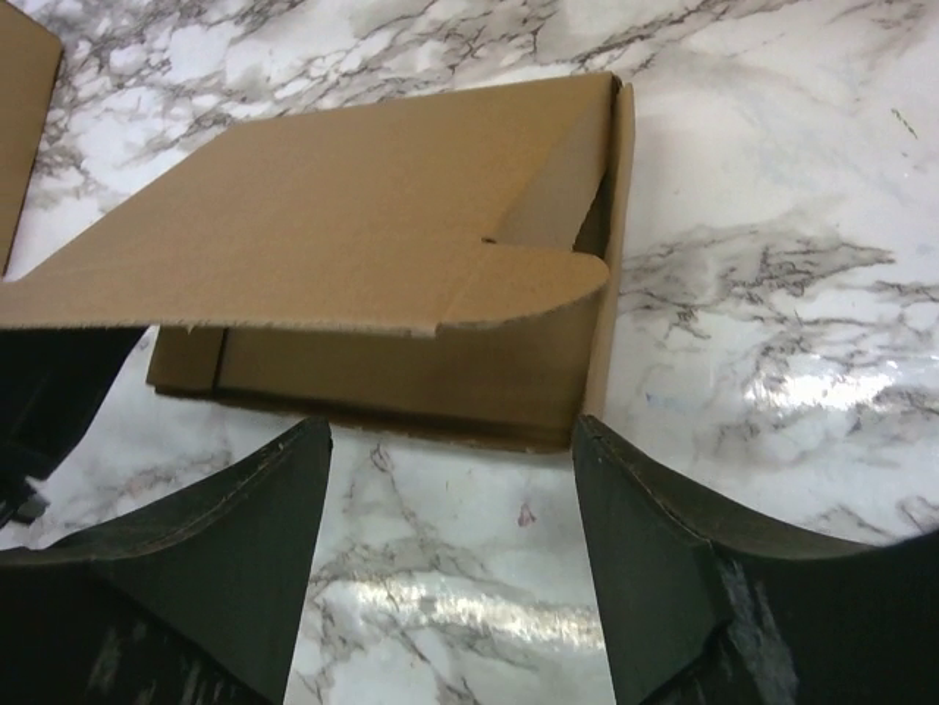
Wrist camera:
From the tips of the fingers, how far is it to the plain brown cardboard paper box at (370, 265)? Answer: approx. 0.048 m
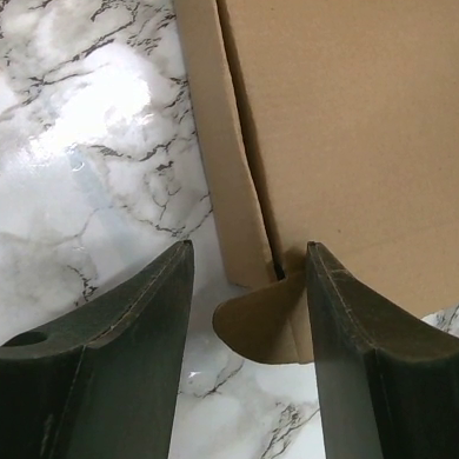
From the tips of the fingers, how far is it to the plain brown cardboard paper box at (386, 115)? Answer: approx. 0.075 m
